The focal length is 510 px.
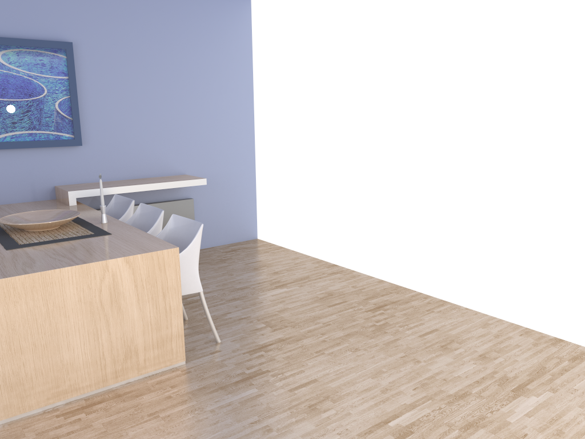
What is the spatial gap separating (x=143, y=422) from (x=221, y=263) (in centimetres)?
268

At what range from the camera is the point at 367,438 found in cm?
231

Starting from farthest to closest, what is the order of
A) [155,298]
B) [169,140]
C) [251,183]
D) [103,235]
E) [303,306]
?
[251,183]
[169,140]
[303,306]
[103,235]
[155,298]

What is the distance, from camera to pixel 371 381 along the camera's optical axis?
280 cm

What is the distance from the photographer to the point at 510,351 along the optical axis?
313cm

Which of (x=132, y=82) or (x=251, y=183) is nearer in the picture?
(x=132, y=82)

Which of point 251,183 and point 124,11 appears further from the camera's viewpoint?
point 251,183

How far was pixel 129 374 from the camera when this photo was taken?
2.81 m

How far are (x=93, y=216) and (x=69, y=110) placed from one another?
1.28m

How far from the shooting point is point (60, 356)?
2.57 metres

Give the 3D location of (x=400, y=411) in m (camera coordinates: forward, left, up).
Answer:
(2.51, -0.53, -0.95)

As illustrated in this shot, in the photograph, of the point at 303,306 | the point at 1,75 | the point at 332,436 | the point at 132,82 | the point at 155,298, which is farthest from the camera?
the point at 132,82

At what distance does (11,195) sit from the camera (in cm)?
441

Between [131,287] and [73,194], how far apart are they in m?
1.91

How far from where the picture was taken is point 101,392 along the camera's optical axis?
272cm

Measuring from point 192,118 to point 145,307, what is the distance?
2962mm

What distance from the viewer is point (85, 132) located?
4696mm

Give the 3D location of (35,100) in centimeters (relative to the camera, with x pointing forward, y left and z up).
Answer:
(435, 220, 102)

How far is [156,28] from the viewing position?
4.94m

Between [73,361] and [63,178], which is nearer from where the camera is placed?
[73,361]

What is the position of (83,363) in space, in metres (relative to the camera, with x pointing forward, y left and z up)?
(2.65, 1.09, -0.75)

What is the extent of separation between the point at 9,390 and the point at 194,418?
2.95 feet

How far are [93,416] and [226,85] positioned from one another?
3.87m
